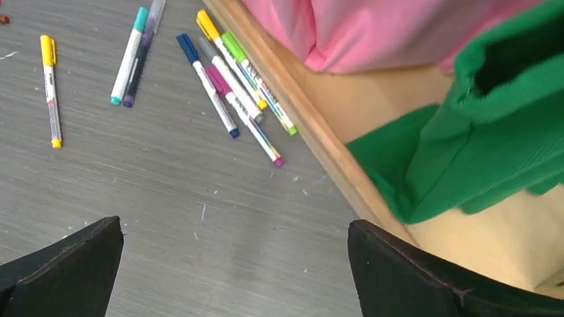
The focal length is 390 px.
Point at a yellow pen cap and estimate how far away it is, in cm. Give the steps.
Position in the image: (203, 20)
Endpoints: (199, 12), (215, 39)
Apparent size = sqrt((215 - 199)^2 + (39 - 12)^2) = 31 px
Actual size ≈ 3.8 cm
Depth = focal length * actual size / apparent size = 390 * 3.8 / 31 = 47.8 cm
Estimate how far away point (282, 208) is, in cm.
41.6
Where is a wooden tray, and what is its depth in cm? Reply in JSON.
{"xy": [511, 242], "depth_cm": 38.7}
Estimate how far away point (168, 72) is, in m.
0.46
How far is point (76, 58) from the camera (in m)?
0.47
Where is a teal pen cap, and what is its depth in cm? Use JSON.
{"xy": [141, 18], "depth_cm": 46.3}
